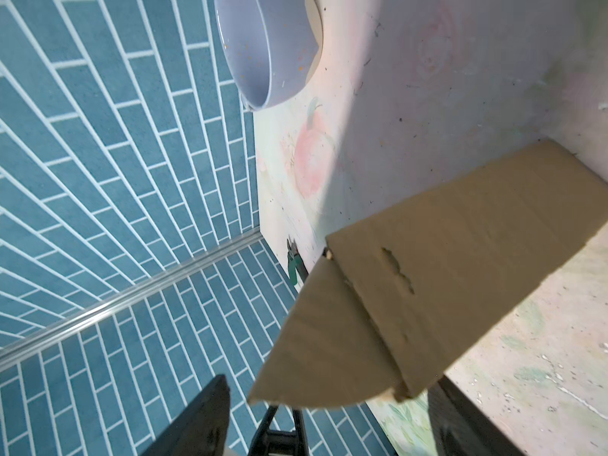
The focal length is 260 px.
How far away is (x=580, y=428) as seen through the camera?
0.626ft

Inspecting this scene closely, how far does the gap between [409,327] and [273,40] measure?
24.5 cm

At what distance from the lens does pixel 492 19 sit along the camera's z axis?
151 millimetres

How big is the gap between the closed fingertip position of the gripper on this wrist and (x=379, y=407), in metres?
0.61

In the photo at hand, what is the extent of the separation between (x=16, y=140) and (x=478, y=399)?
0.68 meters

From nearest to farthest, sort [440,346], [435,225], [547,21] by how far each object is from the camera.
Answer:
[440,346]
[435,225]
[547,21]

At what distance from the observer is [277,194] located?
597mm

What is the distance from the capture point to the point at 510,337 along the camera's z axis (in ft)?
0.71

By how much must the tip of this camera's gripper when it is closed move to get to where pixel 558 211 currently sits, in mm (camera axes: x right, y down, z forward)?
(114, -61, 21)

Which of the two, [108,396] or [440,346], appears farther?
[108,396]

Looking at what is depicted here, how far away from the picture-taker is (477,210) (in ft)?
0.35

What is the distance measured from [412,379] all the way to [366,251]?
0.131ft

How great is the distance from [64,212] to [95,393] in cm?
46.1

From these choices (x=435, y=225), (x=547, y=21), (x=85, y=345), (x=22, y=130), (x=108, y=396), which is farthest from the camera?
(x=85, y=345)

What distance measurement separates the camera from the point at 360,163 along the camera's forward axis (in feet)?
1.00

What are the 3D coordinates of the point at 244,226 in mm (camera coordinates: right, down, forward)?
(-196, -2, 880)

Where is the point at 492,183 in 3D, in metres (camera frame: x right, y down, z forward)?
(0.091, -0.020, 0.118)

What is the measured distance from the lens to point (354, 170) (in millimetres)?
319

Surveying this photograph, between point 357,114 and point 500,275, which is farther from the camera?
point 357,114

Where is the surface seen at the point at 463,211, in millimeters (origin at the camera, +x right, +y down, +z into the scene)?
(69, -6, 107)

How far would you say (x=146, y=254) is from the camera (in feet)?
2.36

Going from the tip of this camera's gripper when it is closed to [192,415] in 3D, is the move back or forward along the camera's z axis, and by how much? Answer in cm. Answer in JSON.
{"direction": "back", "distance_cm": 1.9}

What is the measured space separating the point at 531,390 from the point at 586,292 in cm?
11.8

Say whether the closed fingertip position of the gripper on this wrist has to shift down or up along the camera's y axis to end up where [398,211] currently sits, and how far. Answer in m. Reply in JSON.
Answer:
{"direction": "up", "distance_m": 0.060}

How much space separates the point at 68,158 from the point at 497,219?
578 millimetres

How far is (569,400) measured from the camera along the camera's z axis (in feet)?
0.63

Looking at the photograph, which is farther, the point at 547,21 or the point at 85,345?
the point at 85,345
